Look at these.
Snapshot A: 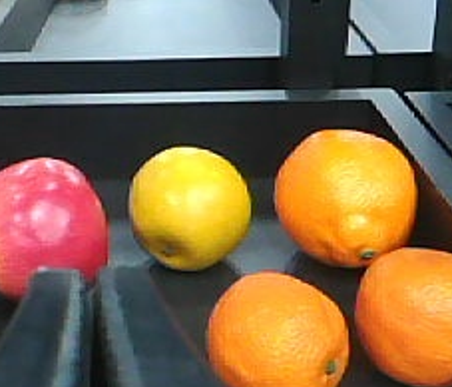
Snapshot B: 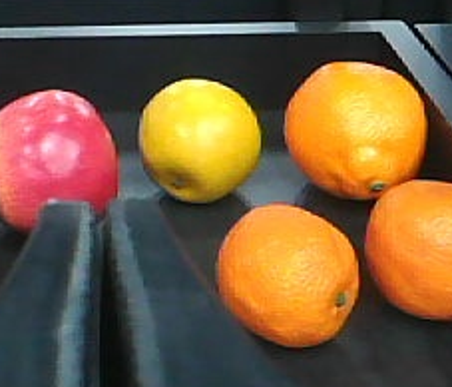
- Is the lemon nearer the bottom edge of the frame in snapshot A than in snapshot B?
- yes
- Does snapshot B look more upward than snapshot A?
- no
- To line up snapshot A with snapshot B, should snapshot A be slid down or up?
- up
